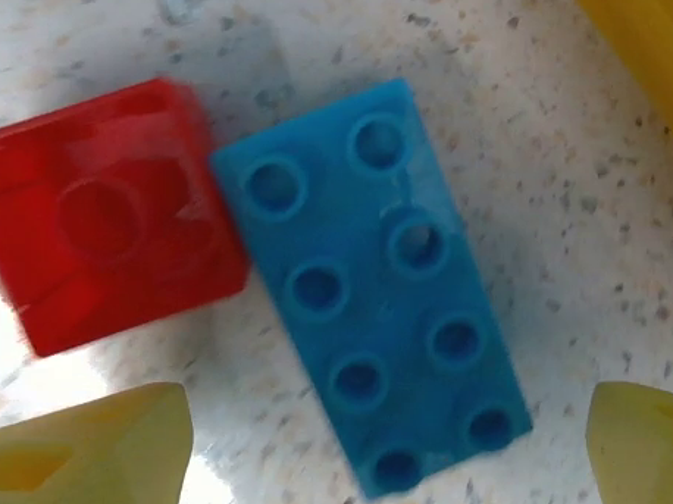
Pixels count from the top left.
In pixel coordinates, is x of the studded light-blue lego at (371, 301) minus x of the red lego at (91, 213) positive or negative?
positive

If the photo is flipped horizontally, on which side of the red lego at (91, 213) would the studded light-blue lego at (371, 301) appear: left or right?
left

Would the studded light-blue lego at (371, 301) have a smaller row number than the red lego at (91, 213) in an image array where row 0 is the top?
no

